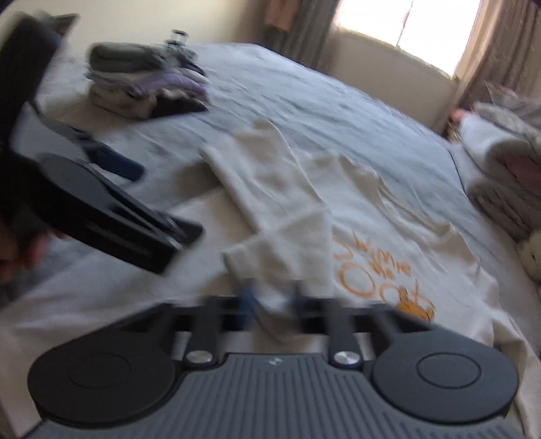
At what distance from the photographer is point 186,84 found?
1.170ft

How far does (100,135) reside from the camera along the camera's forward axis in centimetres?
27.9

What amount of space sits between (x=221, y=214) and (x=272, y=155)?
3.55 inches

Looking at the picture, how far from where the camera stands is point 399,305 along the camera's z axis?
20.4 cm

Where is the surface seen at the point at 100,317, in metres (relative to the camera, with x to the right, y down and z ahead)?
(-0.118, 0.064, 0.134)

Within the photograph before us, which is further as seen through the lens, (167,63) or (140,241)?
(167,63)

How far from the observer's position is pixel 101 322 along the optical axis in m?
0.132

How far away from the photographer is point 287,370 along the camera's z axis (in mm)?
54

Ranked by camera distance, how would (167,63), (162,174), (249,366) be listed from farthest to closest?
(167,63)
(162,174)
(249,366)

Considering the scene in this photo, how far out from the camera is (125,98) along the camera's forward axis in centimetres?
28.8

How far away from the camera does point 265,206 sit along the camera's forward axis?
0.225 metres

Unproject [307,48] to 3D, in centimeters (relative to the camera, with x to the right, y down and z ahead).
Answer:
(34.2, -178.2, 206.7)

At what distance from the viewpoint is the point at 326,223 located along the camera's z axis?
0.228m

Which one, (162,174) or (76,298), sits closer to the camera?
(76,298)

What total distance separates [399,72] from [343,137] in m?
2.068

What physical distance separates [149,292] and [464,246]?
0.390 meters

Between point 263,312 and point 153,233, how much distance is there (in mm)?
78

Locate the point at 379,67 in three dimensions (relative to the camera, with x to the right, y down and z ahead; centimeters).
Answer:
(102.3, -150.6, 191.1)

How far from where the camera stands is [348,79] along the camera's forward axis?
2.128 m

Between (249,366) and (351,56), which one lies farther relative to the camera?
(351,56)

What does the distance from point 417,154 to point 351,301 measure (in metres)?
0.642

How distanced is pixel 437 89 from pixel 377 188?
7.426 ft

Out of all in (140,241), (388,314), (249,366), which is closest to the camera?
(249,366)
